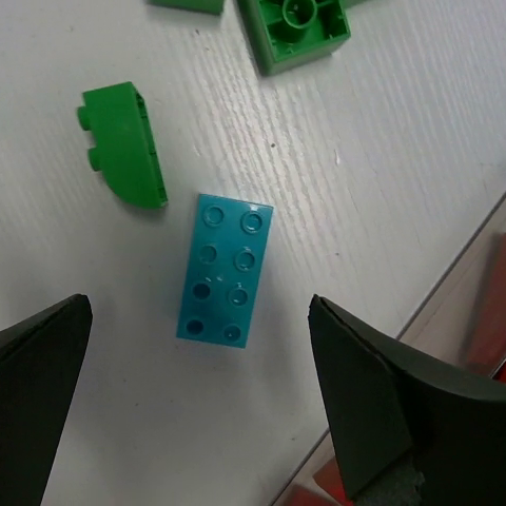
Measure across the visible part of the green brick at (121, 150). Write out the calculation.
True size ~ 4.3 cm
Edge pixels: (106, 88), (134, 204)
Apparent size = sqrt((134 - 106)**2 + (204 - 88)**2) = 119 px
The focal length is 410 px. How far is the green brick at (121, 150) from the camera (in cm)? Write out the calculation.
Distance from the camera = focal length * true size / apparent size = 410 * 4.3 / 119 = 14.8 cm
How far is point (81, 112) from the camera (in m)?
0.155
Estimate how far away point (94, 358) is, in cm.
20.0
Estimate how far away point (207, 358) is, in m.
0.202
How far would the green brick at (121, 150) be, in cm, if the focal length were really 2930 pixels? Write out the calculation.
Distance from the camera = focal length * true size / apparent size = 2930 * 4.3 / 119 = 105.9 cm
